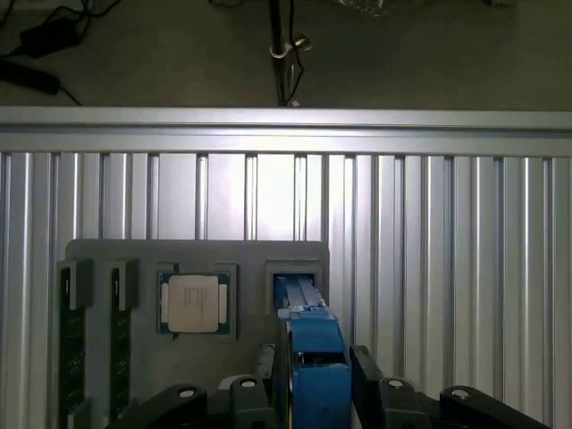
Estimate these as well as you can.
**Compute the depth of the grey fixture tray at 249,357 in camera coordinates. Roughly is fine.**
27 cm.

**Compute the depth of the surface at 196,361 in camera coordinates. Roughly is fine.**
27 cm.

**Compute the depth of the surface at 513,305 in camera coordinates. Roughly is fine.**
28 cm.

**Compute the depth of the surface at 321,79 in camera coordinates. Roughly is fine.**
108 cm.

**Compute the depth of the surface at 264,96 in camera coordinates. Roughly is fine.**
111 cm.

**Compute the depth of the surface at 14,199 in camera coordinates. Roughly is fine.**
28 cm.

